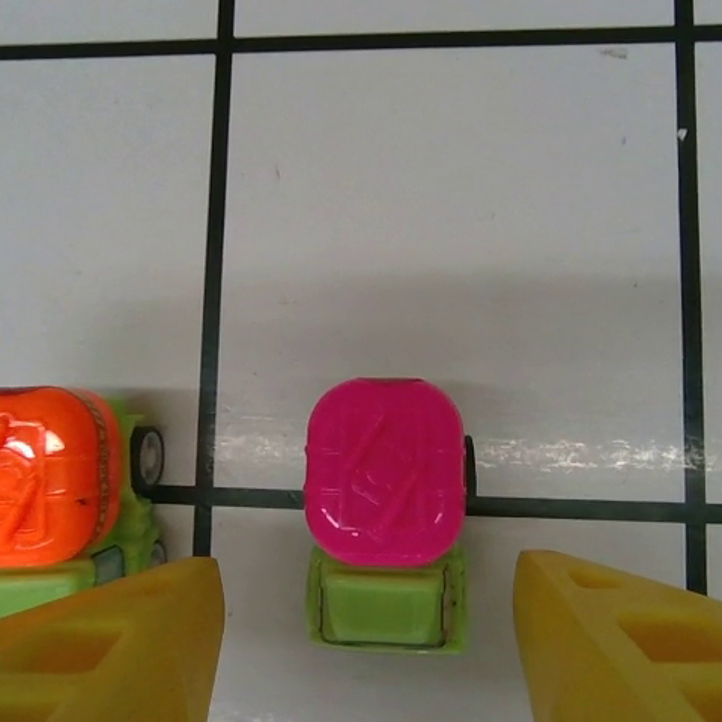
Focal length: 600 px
Operator: Can you tell me how I should move the hand, sideways, vertically and forward or back, to get to the pink-topped vehicle at pixel (382, 470)? [centimeters] A rough figure will do.
Robot: 0cm to the right; 2cm up; 1cm forward
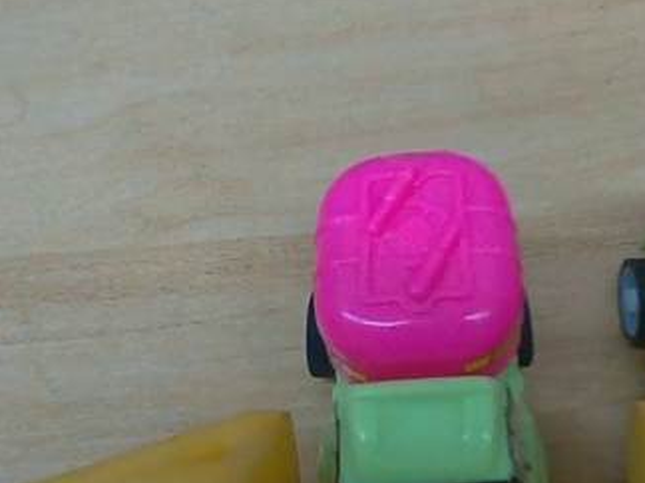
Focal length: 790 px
Operator: Can you tell me how I should move the hand, sideways, vertically and forward or back, to get to the pink-topped green toy vehicle at pixel (417, 269)? [centimeters] A rough figure will do.
Robot: 1cm to the left; 2cm up; 1cm forward
